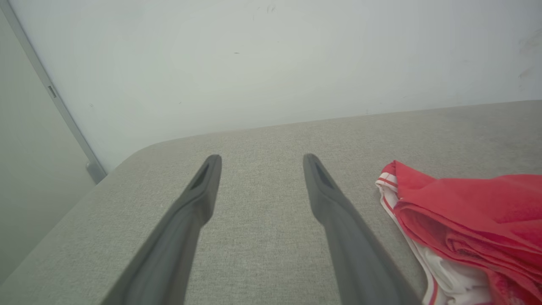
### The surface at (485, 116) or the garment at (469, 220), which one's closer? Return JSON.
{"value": "garment at (469, 220)"}

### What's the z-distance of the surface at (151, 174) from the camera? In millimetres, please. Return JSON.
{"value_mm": 383}

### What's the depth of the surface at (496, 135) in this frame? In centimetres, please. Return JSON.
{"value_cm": 32.6}

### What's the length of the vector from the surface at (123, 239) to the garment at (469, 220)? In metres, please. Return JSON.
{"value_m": 0.370}

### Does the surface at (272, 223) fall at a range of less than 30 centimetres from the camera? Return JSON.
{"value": true}

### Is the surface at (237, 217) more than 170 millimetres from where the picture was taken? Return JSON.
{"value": true}

